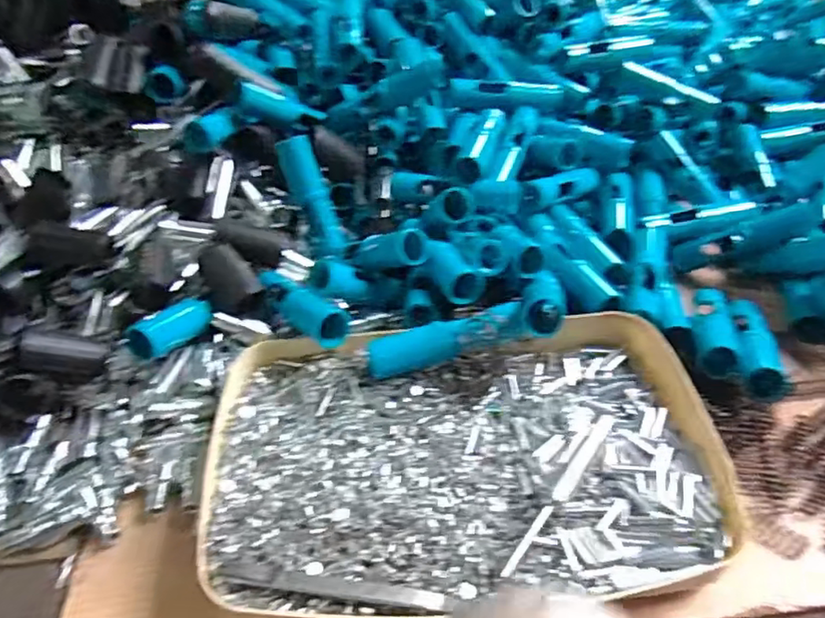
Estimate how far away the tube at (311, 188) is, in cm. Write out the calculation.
Edge pixels: (288, 137), (337, 257)
Actual span ≈ 12.5 cm
Apparent span = √((337 − 288)² + (257 − 137)²) = 130 px
Focal length ≈ 610 px
Depth = focal length × actual span / apparent span = 610 × 12.5 / 130 = 58.7 cm
